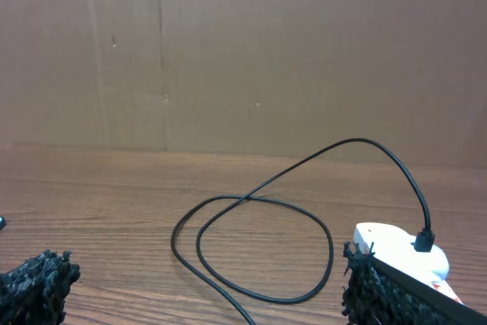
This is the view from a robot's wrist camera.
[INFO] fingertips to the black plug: 27 cm
